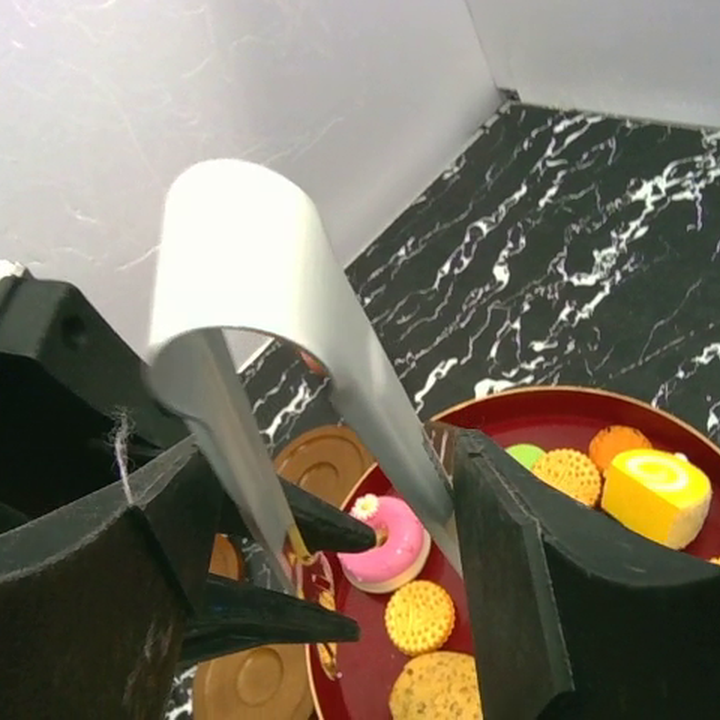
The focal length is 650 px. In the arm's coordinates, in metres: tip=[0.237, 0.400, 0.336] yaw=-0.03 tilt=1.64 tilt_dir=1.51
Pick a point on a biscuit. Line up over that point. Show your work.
Biscuit: at (417, 608)
Where the gripper would land: below the picture
Offset right in the picture ≈ -0.095 m
Offset up in the picture ≈ 0.095 m
Picture right, in the arm's axes = (cos(yaw), sin(yaw)) = (cos(-0.03), sin(-0.03)) = (1.000, -0.030)
Picture up, in the arm's axes = (-sin(yaw), cos(yaw)) = (0.030, 1.000)
Move = offset right × picture right + offset up × picture up = -0.095 × (1.000, -0.030) + 0.095 × (0.030, 1.000) = (-0.092, 0.098) m
New position = tip + move = (0.237, 0.400) + (-0.092, 0.098) = (0.145, 0.498) m
Distance to move = √((-0.092)² + 0.098²) = 0.134 m
Lined up before moving (within 0.02 m)? 0.134 ≥ 0.02, so no
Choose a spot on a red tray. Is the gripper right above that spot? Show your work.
Red tray: at (551, 419)
Where the gripper would land: below the picture
Offset right in the picture ≈ 0.020 m
Offset up in the picture ≈ 0.222 m
Picture right, in the arm's axes = (cos(yaw), sin(yaw)) = (cos(-0.03), sin(-0.03)) = (1.000, -0.030)
Picture up, in the arm's axes = (-sin(yaw), cos(yaw)) = (0.030, 1.000)
Move = offset right × picture right + offset up × picture up = 0.020 × (1.000, -0.030) + 0.222 × (0.030, 1.000) = (0.027, 0.221) m
New position = tip + move = (0.237, 0.400) + (0.027, 0.221) = (0.264, 0.621) m
Distance to move = √(0.027² + 0.221²) = 0.223 m
Lined up (within 0.02 m)? 0.223 ≥ 0.02, so no
